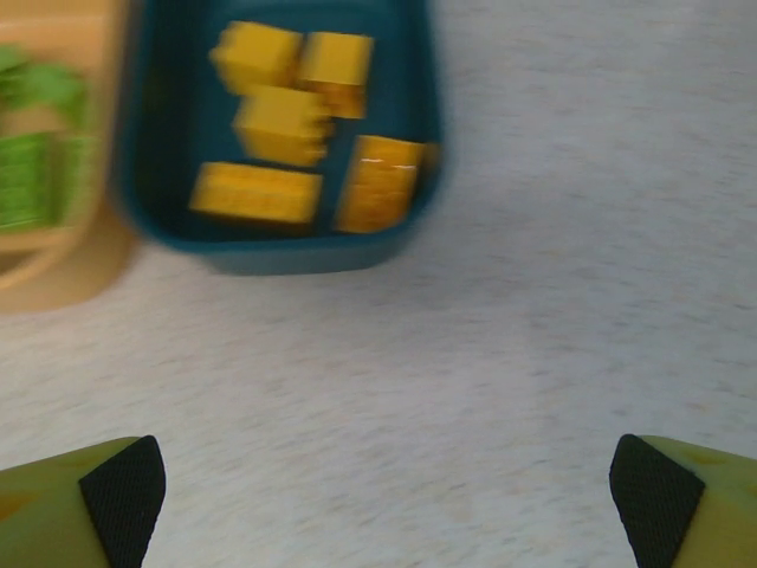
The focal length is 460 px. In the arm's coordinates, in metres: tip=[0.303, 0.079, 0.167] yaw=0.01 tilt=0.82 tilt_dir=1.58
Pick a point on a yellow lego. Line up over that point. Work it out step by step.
Yellow lego: pixel (337, 58)
Where the gripper would land: (387, 462)
Offset right in the picture ≈ -0.028 m
Offset up in the picture ≈ 0.231 m
Picture right, in the arm's axes = (cos(yaw), sin(yaw)) = (cos(0.01), sin(0.01)) = (1.000, 0.010)
Picture up, in the arm's axes = (-sin(yaw), cos(yaw)) = (-0.010, 1.000)
Move = offset right × picture right + offset up × picture up = -0.028 × (1.000, 0.010) + 0.231 × (-0.010, 1.000) = (-0.030, 0.231) m
Goal = tip + move = (0.303, 0.079) + (-0.030, 0.231) = (0.273, 0.310) m
Length of the move = √((-0.030)² + 0.231²) = 0.233 m
Lined up already (within 0.02 m)? 0.233 ≥ 0.02, so no
